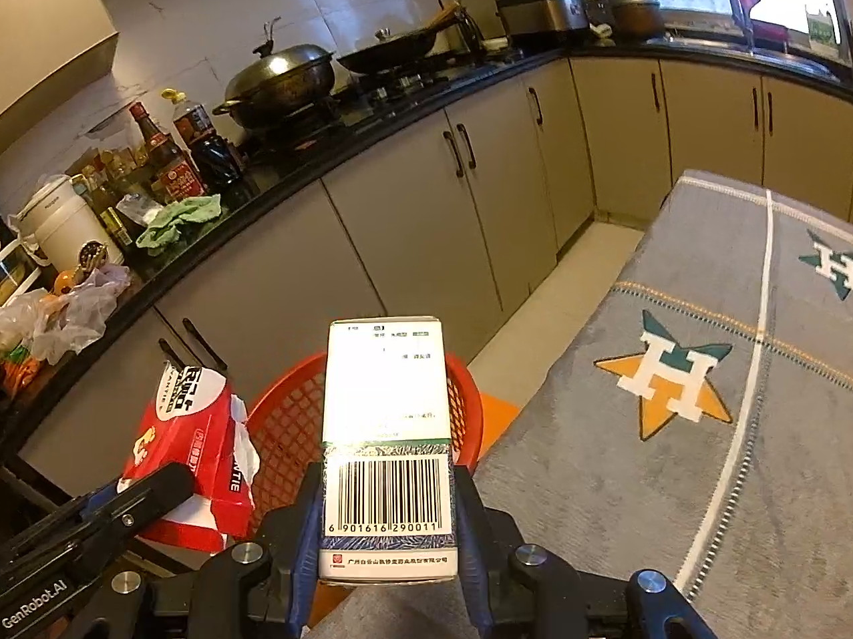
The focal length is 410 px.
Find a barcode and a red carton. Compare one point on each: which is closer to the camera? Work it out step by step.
Barcode: pixel (389, 494), depth ≈ 9.7 cm
Red carton: pixel (191, 441), depth ≈ 17.4 cm
Depths: 9.7 < 17.4
Closer: barcode
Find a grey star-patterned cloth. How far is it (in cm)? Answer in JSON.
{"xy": [727, 441], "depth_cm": 17.6}
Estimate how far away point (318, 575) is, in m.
0.09
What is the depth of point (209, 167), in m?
0.76
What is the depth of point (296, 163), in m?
0.72
